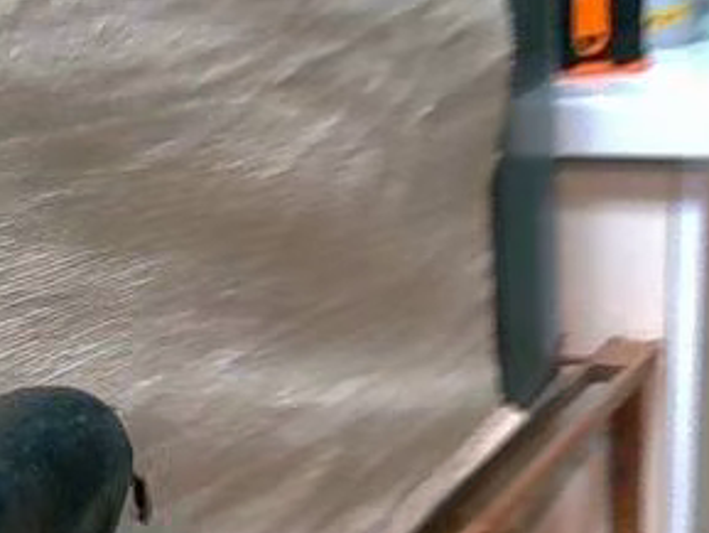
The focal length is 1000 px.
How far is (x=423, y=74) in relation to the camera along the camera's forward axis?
1.276 ft

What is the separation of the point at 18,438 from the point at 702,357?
2.071ft

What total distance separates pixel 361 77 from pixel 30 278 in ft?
0.489

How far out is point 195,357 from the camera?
1.009ft

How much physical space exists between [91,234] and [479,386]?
0.241 meters

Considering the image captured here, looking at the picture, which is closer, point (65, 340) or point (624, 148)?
point (65, 340)

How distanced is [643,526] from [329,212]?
0.445 m

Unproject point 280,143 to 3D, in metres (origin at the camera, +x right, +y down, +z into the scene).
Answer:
(-0.024, -0.039, 0.328)

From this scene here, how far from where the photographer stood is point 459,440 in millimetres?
450

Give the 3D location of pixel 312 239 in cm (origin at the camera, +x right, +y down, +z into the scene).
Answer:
(-1.5, -0.9, 34.8)

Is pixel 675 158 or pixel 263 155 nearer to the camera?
pixel 263 155

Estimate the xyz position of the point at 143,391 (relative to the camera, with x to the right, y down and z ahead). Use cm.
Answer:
(-6.2, 3.7, 29.1)

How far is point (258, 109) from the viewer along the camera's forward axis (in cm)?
31.9

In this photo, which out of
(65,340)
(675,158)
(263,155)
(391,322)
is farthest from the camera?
(675,158)

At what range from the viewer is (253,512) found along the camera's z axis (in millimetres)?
335

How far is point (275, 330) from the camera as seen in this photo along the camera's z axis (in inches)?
13.35

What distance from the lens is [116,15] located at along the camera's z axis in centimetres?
27.3

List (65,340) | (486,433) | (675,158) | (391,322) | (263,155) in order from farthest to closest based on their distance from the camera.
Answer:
1. (675,158)
2. (486,433)
3. (391,322)
4. (263,155)
5. (65,340)

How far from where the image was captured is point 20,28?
0.826 ft

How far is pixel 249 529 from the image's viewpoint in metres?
0.333

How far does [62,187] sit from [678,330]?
0.479 meters

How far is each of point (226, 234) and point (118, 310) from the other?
0.155 feet

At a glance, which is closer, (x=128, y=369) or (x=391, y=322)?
(x=128, y=369)
